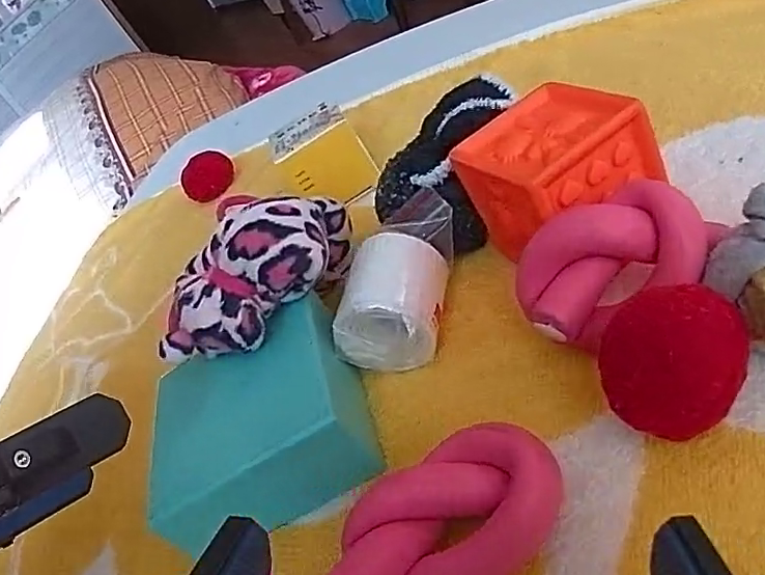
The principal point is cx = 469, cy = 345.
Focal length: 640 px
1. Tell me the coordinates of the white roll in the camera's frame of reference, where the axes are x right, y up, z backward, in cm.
(-2.3, 1.4, -21.3)
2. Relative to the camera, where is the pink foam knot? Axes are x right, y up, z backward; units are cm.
(-0.5, -5.0, -17.7)
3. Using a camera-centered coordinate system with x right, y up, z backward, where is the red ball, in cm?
(5.3, -0.1, -15.0)
